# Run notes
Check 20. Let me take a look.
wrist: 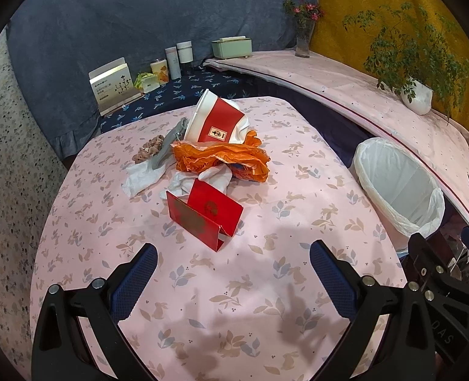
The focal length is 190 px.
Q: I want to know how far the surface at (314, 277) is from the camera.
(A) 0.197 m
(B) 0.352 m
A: A
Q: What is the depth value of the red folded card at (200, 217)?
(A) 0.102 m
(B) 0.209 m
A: B
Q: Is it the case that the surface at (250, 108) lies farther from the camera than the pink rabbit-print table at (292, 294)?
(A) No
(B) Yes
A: B
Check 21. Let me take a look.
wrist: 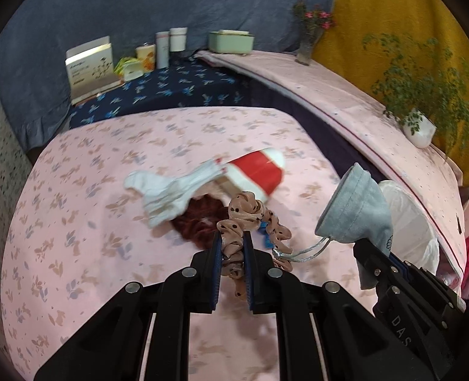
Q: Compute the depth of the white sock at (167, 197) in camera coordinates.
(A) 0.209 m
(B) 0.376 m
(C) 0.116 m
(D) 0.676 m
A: A
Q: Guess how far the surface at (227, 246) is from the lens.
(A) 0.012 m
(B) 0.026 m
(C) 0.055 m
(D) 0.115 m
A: D
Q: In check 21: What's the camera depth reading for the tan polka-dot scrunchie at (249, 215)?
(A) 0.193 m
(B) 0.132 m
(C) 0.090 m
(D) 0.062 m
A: B
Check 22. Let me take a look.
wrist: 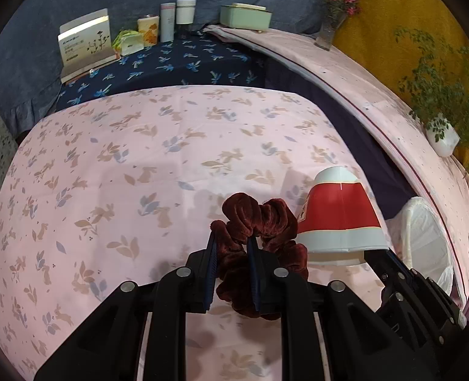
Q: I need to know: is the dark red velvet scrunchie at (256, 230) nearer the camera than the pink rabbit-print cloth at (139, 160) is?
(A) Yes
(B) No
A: A
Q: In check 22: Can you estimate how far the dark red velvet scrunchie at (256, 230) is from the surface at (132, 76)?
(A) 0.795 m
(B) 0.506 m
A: B
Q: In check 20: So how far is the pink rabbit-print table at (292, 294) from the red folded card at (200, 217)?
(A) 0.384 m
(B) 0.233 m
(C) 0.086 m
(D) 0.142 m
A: D
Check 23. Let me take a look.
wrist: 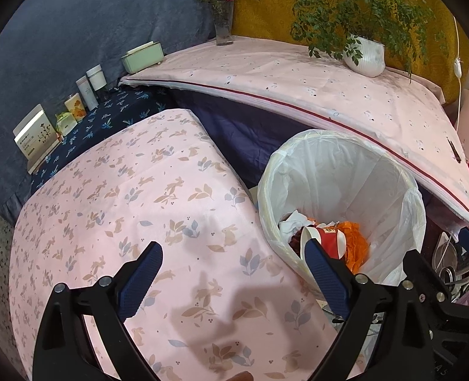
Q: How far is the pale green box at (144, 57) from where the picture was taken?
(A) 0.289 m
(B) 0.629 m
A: B
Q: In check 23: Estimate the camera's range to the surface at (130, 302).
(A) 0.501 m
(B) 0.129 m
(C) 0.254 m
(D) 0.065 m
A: D
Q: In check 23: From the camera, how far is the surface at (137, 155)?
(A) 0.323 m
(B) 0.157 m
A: A
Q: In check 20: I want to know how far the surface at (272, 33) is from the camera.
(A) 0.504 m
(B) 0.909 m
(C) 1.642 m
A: B
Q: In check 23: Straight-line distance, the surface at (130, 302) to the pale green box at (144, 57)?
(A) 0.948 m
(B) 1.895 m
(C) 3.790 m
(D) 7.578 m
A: A
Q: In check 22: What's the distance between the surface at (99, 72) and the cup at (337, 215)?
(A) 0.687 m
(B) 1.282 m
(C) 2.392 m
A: A
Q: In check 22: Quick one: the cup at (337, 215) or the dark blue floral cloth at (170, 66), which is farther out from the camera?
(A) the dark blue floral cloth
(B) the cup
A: A
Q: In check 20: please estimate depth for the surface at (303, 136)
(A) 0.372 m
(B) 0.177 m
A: A
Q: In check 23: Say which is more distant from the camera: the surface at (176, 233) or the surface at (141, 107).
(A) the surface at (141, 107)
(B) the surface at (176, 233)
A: A
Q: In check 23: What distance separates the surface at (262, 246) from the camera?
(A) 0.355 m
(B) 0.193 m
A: B
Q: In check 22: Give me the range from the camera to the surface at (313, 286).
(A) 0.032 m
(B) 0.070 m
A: B
